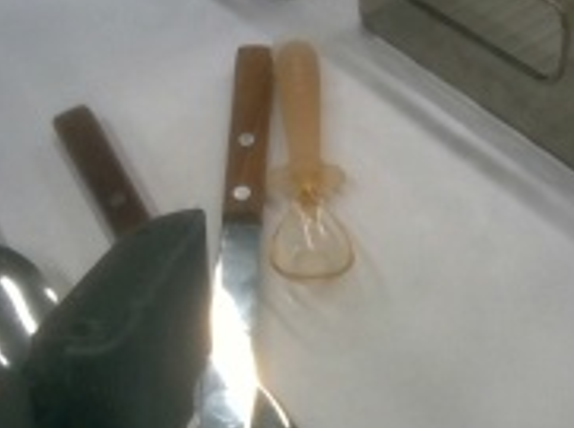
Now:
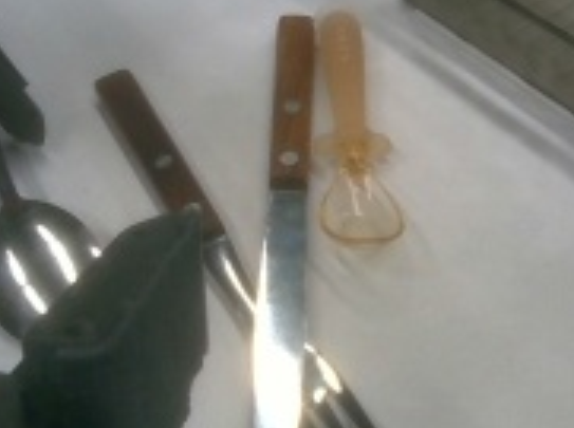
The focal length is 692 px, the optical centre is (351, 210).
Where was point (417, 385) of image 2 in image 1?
[365, 422]
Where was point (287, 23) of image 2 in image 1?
[244, 54]
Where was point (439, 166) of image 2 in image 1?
[394, 195]
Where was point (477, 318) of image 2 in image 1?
[428, 351]
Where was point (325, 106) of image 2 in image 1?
[280, 138]
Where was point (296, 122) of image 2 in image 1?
[251, 155]
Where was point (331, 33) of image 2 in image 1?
[288, 63]
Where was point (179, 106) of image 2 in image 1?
[137, 140]
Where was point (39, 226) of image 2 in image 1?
out of view
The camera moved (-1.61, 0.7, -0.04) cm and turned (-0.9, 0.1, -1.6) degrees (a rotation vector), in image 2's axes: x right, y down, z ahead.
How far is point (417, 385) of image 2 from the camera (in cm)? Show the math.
Match in image 1: (365, 422)
Lens distortion: small
With the camera's turn undone = (365, 422) rotated by (0.9, -0.1, 1.6) degrees = (358, 410)
Disparity in x = 358 - 417 = -59 px
Pixels from centre = 358 - 351 = 7 px
Depth = (focal length * move right - pixels from centre * move ahead) / disparity = (692 * (-1.61) - 7 * (-0.04)) / (-59) = (-1114.12 - (-0.28)) / (-59) = -1113.84 / (-59) = 18.9 cm
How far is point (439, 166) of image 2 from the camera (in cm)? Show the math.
Match in image 1: (394, 195)
Lens distortion: small
With the camera's turn undone = (394, 195) rotated by (0.9, -0.1, 1.6) degrees = (393, 185)
Disparity in x = 393 - 439 = -46 px
Pixels from centre = 393 - 351 = 42 px
Depth = (focal length * move right - pixels from centre * move ahead) / disparity = (692 * (-1.61) - 42 * (-0.04)) / (-46) = (-1114.12 - (-1.68)) / (-46) = -1112.44 / (-46) = 24.2 cm
